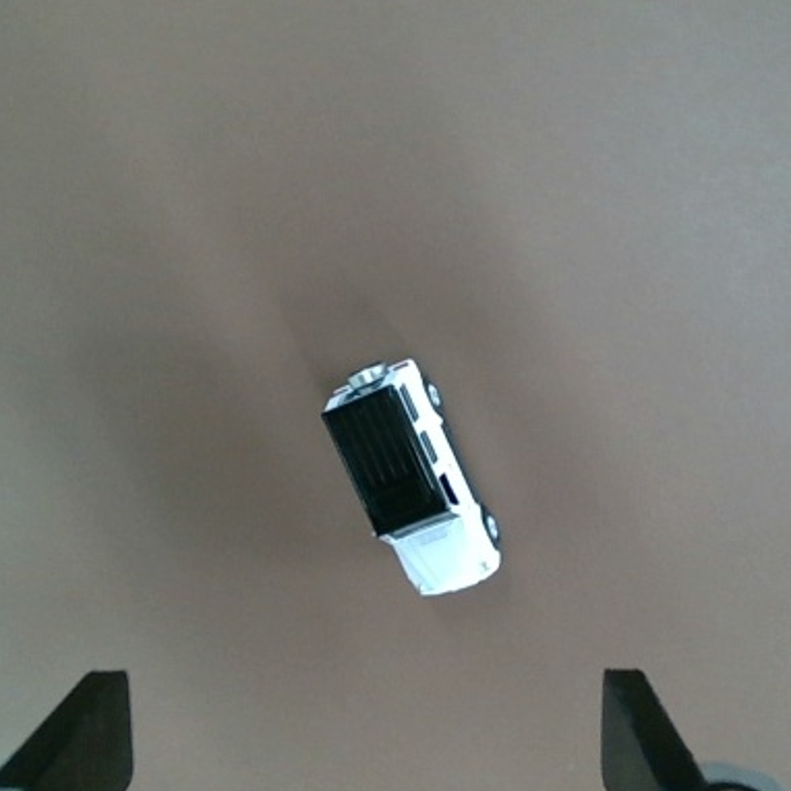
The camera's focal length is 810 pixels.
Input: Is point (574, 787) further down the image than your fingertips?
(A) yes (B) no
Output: A
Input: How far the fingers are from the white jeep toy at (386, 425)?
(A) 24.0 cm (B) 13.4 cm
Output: A
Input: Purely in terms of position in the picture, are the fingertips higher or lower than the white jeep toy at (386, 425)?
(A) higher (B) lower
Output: B
